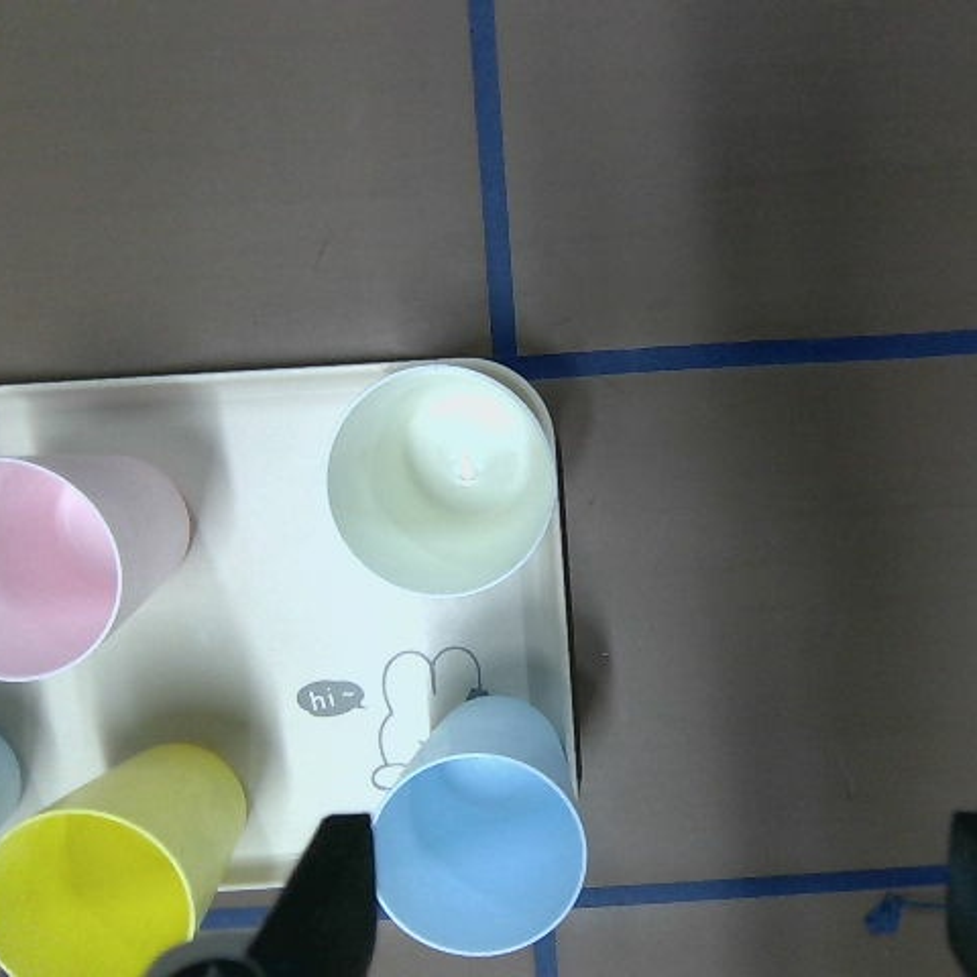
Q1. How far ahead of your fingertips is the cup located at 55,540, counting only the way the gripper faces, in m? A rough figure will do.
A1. 0.21 m more.

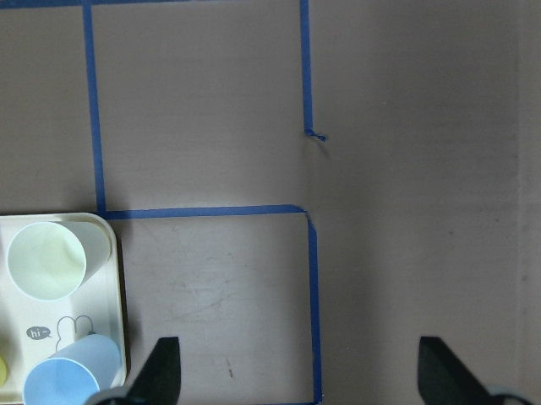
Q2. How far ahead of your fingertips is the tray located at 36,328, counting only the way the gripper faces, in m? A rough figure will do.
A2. 0.29 m more.

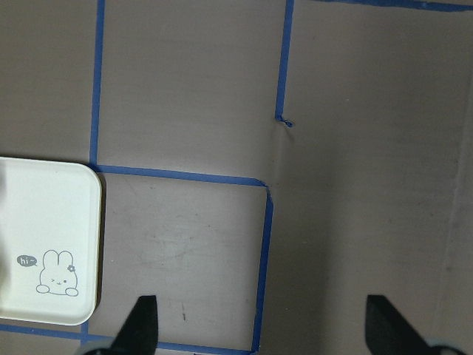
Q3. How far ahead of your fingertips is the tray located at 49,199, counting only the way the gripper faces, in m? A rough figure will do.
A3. 0.30 m more.

